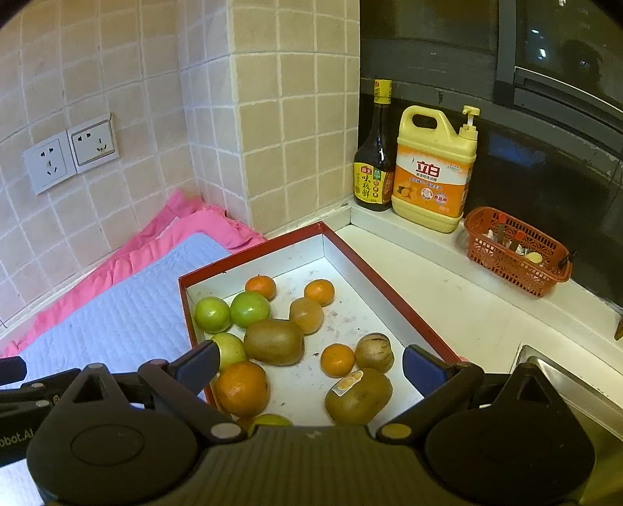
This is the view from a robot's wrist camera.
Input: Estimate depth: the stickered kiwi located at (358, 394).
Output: 244 mm
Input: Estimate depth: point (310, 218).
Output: 557 mm
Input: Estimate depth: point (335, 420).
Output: 244 mm
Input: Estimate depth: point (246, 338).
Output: 311 mm
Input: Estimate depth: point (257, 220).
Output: 470 mm
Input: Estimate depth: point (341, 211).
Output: 599 mm
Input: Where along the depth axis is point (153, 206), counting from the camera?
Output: 503 mm
